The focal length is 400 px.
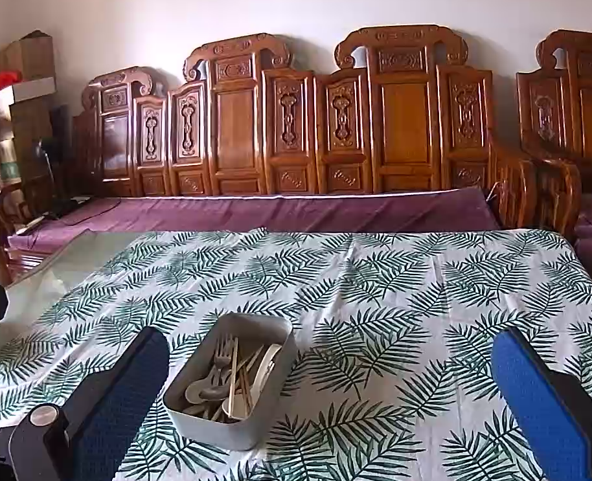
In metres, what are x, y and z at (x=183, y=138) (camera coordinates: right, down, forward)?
(-0.522, -0.463, 1.744)

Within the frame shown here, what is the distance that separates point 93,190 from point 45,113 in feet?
1.810

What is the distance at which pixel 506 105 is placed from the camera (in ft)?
4.447

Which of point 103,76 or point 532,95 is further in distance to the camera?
point 103,76

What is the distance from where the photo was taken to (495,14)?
1228mm

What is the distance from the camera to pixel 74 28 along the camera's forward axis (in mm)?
1776

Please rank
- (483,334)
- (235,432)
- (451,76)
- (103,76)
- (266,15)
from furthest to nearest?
(103,76), (266,15), (451,76), (483,334), (235,432)

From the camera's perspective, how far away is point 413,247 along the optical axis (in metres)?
0.841

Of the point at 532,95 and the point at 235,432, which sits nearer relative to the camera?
the point at 235,432

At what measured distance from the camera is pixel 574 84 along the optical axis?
46.38 inches

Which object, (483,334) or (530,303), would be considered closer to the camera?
(483,334)

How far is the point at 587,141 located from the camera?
1.210 metres

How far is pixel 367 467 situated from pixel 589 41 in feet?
5.392

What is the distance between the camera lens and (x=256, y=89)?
1.589 metres

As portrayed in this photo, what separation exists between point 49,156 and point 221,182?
94.6 centimetres

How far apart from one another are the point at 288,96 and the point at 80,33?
1.328 metres

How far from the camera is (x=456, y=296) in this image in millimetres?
659

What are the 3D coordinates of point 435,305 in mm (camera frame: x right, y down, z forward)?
(235, 113, 643)

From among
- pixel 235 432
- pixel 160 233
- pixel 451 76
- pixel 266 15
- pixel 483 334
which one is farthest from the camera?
pixel 266 15

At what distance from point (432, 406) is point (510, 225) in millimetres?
792

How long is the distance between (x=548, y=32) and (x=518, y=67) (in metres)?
0.210

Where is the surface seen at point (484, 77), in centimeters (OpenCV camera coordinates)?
(70.8, -61.7, 129.8)

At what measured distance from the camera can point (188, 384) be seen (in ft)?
1.674
